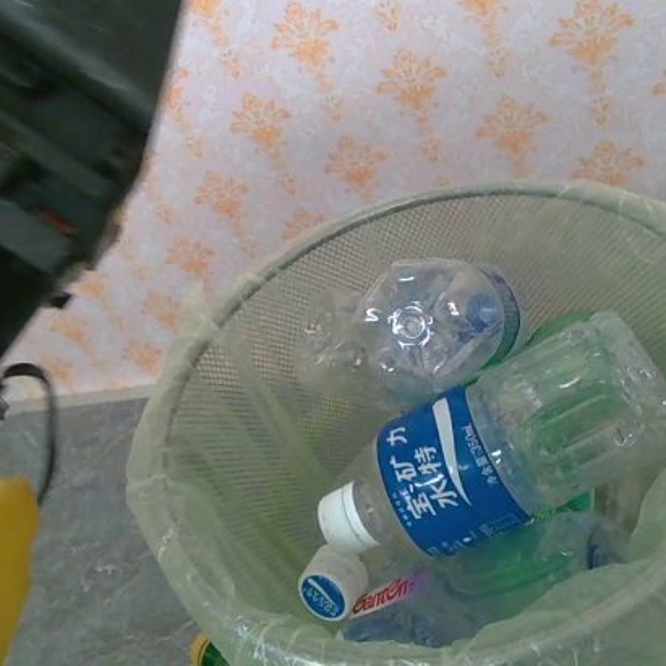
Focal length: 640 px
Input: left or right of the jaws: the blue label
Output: right
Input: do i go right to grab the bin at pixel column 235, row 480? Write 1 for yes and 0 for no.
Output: 0
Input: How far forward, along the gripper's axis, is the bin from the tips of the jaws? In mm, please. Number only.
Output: 187
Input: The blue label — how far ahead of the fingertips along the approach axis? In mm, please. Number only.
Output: 120
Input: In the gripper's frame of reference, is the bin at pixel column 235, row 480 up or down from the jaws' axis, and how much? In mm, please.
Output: down 176
